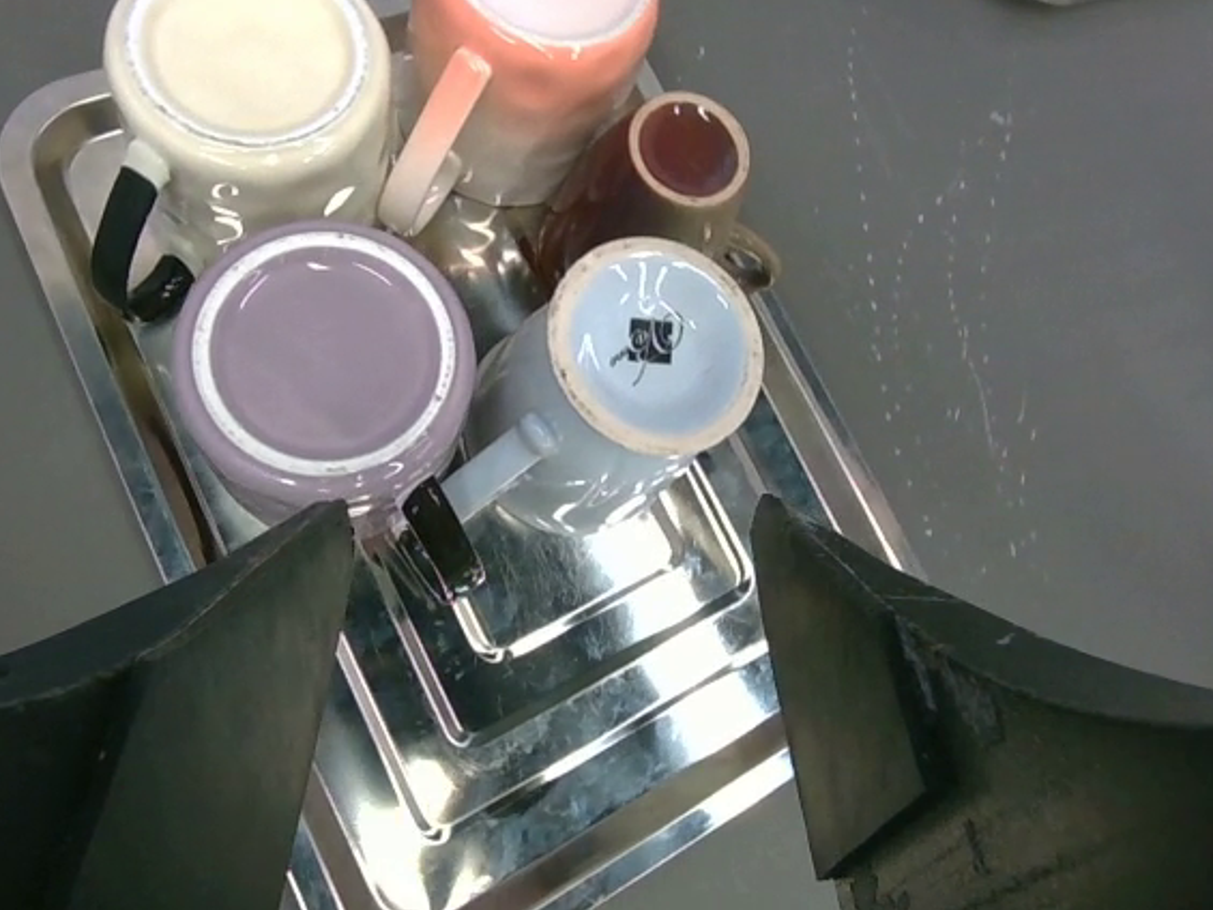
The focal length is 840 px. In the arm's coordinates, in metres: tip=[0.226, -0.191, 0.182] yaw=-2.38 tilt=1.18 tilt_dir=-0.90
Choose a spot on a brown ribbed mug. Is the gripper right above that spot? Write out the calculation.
Brown ribbed mug: at (664, 174)
Going straight down, the gripper lands at: (463, 585)
Offset right in the image ≈ 0.054 m
Offset up in the image ≈ 0.125 m
Image right, in the arm's axes = (cos(yaw), sin(yaw)) = (cos(-2.38), sin(-2.38)) = (-0.724, -0.690)
Image up, in the arm's axes = (-sin(yaw), cos(yaw)) = (0.690, -0.724)
Move = offset right × image right + offset up × image up = 0.054 × (-0.724, -0.690) + 0.125 × (0.690, -0.724) = (0.047, -0.128) m
New position = tip + move = (0.226, -0.191) + (0.047, -0.128) = (0.273, -0.319) m
Length of the move = √(0.047² + (-0.128)²) = 0.136 m
Lined up (within 0.02 m)? 0.136 ≥ 0.02, so no
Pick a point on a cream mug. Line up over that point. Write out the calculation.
Cream mug: at (243, 52)
Going straight down, the gripper lands at: (463, 585)
Offset right in the image ≈ -0.076 m
Offset up in the image ≈ 0.147 m
Image right, in the arm's axes = (cos(yaw), sin(yaw)) = (cos(-2.38), sin(-2.38)) = (-0.724, -0.690)
Image up, in the arm's axes = (-sin(yaw), cos(yaw)) = (0.690, -0.724)
Move = offset right × image right + offset up × image up = -0.076 × (-0.724, -0.690) + 0.147 × (0.690, -0.724) = (0.156, -0.054) m
New position = tip + move = (0.226, -0.191) + (0.156, -0.054) = (0.382, -0.245) m
Length of the move = √(0.156² + (-0.054)²) = 0.165 m
Lined up before moving (within 0.02 m)? 0.165 ≥ 0.02, so no
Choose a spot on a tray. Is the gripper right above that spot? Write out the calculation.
Tray: at (529, 743)
Going straight down, the gripper lands at: (463, 585)
Offset right in the image ≈ 0.032 m
Offset up in the image ≈ -0.050 m
Image right, in the arm's axes = (cos(yaw), sin(yaw)) = (cos(-2.38), sin(-2.38)) = (-0.724, -0.690)
Image up, in the arm's axes = (-sin(yaw), cos(yaw)) = (0.690, -0.724)
Move = offset right × image right + offset up × image up = 0.032 × (-0.724, -0.690) + (-0.050) × (0.690, -0.724) = (-0.058, 0.014) m
New position = tip + move = (0.226, -0.191) + (-0.058, 0.014) = (0.168, -0.177) m
Length of the move = √((-0.058)² + 0.014²) = 0.060 m
Lined up (within 0.02 m)? 0.060 ≥ 0.02, so no
